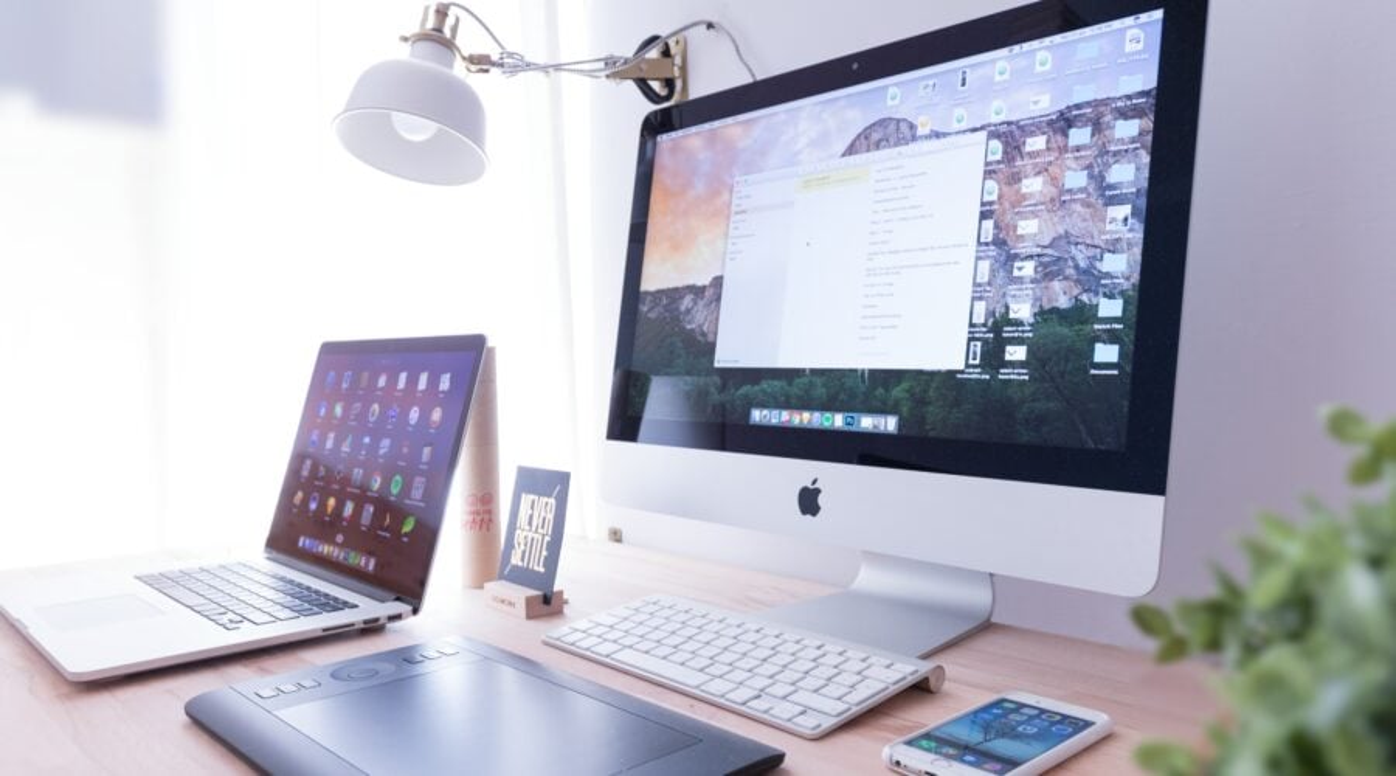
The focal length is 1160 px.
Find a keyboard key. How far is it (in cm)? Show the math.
Location: (661, 668)
Edges: (611, 655), (706, 682)
Size in the image = sqrt((706 - 611)^2 + (682 - 655)^2) = 99 px
Actual size ≈ 6.7 cm
Distance = focal length * actual size / size in the image = 1160 * 6.7 / 99 = 78.5 cm
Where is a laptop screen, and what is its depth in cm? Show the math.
Location: (376, 460)
Edges: (338, 571), (419, 339)
Size in the image = sqrt((419 - 338)^2 + (571 - 339)^2) = 246 px
Actual size ≈ 22.1 cm
Distance = focal length * actual size / size in the image = 1160 * 22.1 / 246 = 104.2 cm
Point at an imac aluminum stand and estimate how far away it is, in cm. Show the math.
Location: (900, 606)
Edges: (760, 615), (993, 599)
Size in the image = sqrt((993 - 760)^2 + (615 - 599)^2) = 234 px
Actual size ≈ 18.4 cm
Distance = focal length * actual size / size in the image = 1160 * 18.4 / 234 = 91.2 cm
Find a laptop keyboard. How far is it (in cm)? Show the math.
Location: (244, 595)
Edges: (137, 578), (357, 607)
Size in the image = sqrt((357 - 137)^2 + (607 - 578)^2) = 222 px
Actual size ≈ 18.6 cm
Distance = focal length * actual size / size in the image = 1160 * 18.6 / 222 = 97.2 cm
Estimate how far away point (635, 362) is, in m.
1.090
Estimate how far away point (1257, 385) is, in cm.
86.1
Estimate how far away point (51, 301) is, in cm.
121.5
